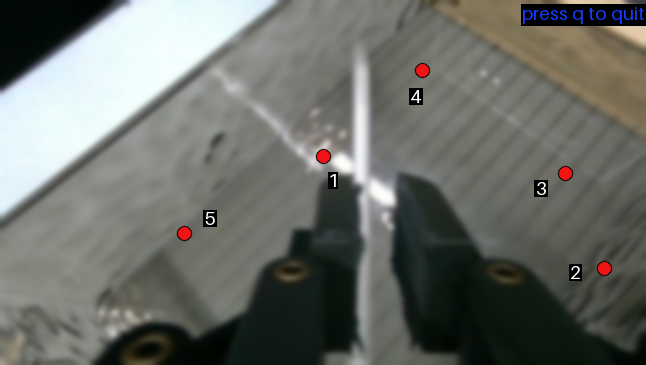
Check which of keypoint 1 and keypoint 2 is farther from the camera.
Keypoint 1.

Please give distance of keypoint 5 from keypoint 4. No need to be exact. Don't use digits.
One hundred fifty-two millimetres.

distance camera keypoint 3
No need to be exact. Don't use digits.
One hundred ninety millimetres.

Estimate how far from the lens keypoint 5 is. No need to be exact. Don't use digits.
Two hundred four millimetres.

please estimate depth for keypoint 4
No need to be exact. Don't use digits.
Two hundred twenty-two millimetres.

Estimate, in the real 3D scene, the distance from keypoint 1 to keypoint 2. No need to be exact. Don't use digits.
One hundred thirty-one millimetres.

